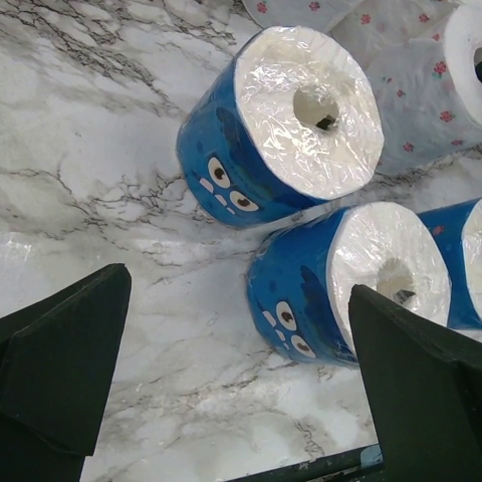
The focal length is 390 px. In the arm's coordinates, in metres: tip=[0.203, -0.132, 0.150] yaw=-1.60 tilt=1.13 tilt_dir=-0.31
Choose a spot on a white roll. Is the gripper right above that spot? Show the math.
White roll: pixel (439, 110)
Going straight down, the gripper lands at: (139, 305)
Error right in the picture: about 0.204 m
Error up in the picture: about 0.153 m
Picture right, in the arm's axes = (cos(yaw), sin(yaw)) = (cos(-1.60), sin(-1.60)) = (-0.029, -1.000)
Picture up, in the arm's axes = (-sin(yaw), cos(yaw)) = (1.000, -0.029)
Move = error right * picture right + error up * picture up = 0.204 * (-0.029, -1.000) + 0.153 * (1.000, -0.029) = (0.147, -0.208) m
Target = tip + move = (0.203, -0.132) + (0.147, -0.208) = (0.350, -0.340) m
Length of the move = sqrt(0.147^2 + (-0.208)^2) = 0.255 m
Lined up (within 0.02 m)? 0.255 >= 0.02, so no
